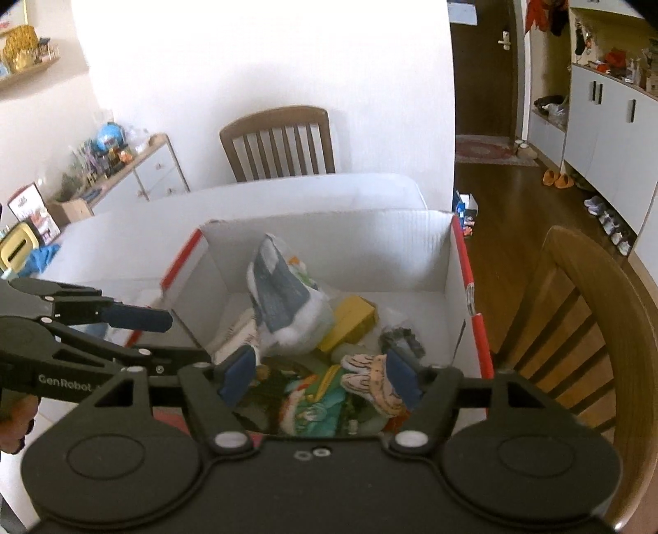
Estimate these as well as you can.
<question>How far is point column 550, row 94 away from point column 159, row 126, in centimeters? Use a full sentence.</question>
<answer>The Euclidean distance from point column 550, row 94 to point column 159, row 126 measures 303.6 cm.</answer>
<question>Depth check: is point column 545, row 213 in front of point column 137, row 240 from the camera's point of view?</question>
<answer>no</answer>
<question>What's the depth to point column 490, row 141, in centimeters? Use a full sentence.</question>
<answer>The camera sees point column 490, row 141 at a depth of 233.3 cm.</answer>
<question>How far is point column 420, row 110 from where the picture was taken, in centimeters? Use a full sentence.</question>
<answer>Point column 420, row 110 sits 106.3 cm from the camera.</answer>
<question>What's the distance to point column 447, row 31 from the camera position, in centimeters? Use a full sentence.</question>
<answer>The range from the camera to point column 447, row 31 is 79.7 cm.</answer>
<question>I'd like the distance from the camera to point column 550, row 94. Report lengths in centimeters. Use a full sentence.</question>
<answer>From the look of it, point column 550, row 94 is 177.6 cm from the camera.</answer>
<question>How far from the camera would you say point column 159, row 126 is, in centimeters? Use a full sentence.</question>
<answer>From the look of it, point column 159, row 126 is 117.9 cm from the camera.</answer>
